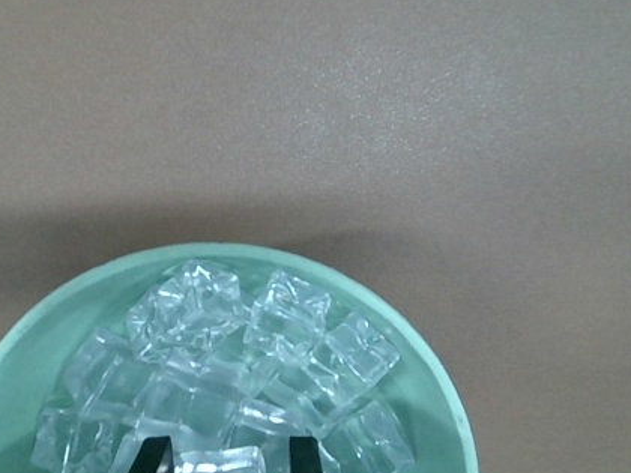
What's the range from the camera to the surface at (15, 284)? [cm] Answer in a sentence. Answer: Relative to the camera, the surface at (15, 284) sits at a depth of 18.4 centimetres.
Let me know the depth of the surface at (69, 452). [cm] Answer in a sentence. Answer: From where the picture was taken, the surface at (69, 452) is about 16.3 centimetres away.
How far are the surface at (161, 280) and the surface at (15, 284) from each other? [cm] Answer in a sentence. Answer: The real-world distance between the surface at (161, 280) and the surface at (15, 284) is approximately 6.1 centimetres.
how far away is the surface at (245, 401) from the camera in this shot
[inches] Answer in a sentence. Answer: The depth of the surface at (245, 401) is 6.6 inches.
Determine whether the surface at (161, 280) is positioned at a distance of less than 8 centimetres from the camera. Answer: No
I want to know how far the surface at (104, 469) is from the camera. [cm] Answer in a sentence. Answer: Looking through the camera, the surface at (104, 469) is about 16.6 centimetres away.
